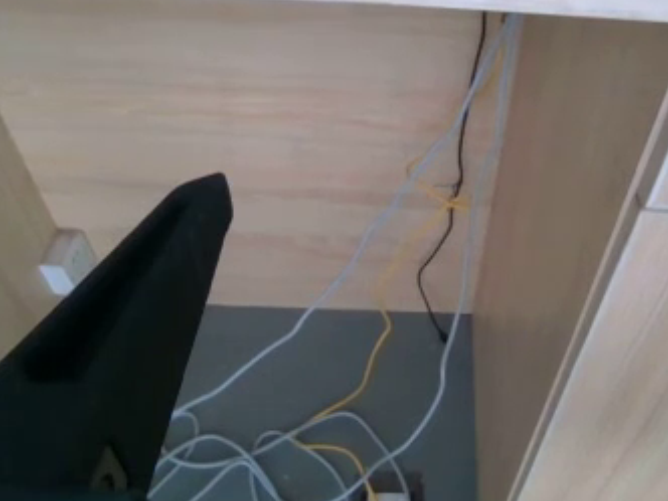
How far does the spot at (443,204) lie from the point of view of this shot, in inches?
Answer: 43.9
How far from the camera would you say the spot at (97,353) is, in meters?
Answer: 0.091
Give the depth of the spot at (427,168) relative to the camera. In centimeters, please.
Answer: 105.6
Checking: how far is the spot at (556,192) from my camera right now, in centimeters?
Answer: 63.1
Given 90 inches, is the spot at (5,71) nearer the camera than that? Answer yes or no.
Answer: yes
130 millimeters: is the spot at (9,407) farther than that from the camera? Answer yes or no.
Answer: no
